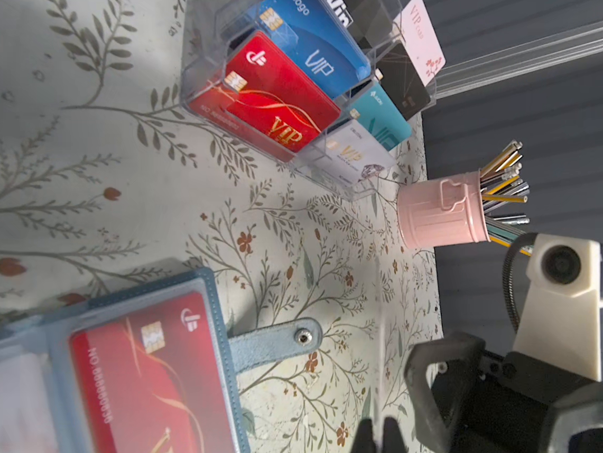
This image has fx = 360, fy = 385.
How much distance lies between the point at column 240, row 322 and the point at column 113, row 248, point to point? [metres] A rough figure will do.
0.08 metres.
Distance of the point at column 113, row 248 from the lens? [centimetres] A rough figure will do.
18 centimetres.
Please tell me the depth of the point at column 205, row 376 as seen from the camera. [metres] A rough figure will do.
0.18 metres.
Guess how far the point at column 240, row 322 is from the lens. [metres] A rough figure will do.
0.23 metres.
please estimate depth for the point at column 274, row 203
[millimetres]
267 millimetres.
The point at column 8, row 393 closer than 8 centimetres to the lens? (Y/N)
N.
